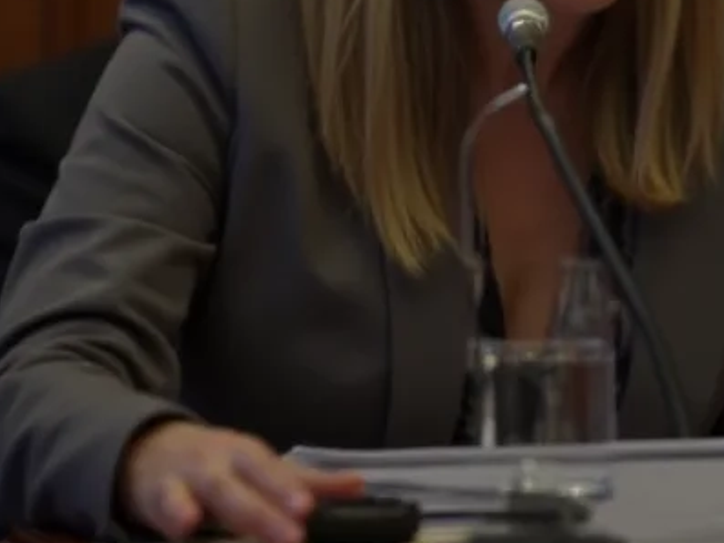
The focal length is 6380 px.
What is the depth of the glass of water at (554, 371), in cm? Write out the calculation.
Edge pixels: (572, 260), (572, 500)
True size ≈ 15.1 cm
Size in pixels = 500 − 260 = 240 px
Distance from the camera = focal length × true size ÷ size in pixels = 6380 × 15.1 ÷ 240 = 401.4 cm
